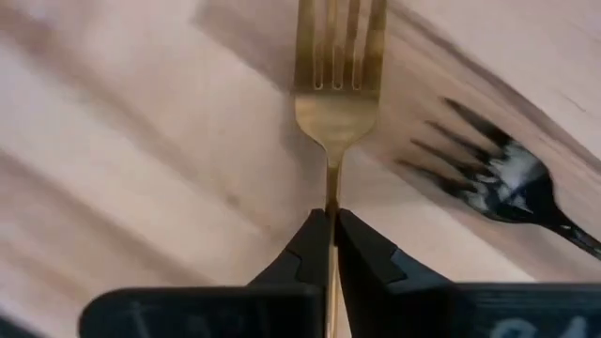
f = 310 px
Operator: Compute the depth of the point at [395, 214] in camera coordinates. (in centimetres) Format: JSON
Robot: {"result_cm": 11.7}
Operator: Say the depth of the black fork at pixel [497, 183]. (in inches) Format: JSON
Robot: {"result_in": 4.2}
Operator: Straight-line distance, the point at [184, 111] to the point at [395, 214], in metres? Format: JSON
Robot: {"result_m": 0.089}
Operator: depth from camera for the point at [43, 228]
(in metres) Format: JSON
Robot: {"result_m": 0.142}
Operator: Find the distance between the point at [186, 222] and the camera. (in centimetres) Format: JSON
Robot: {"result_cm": 13.1}
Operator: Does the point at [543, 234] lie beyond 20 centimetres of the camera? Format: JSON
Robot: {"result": false}
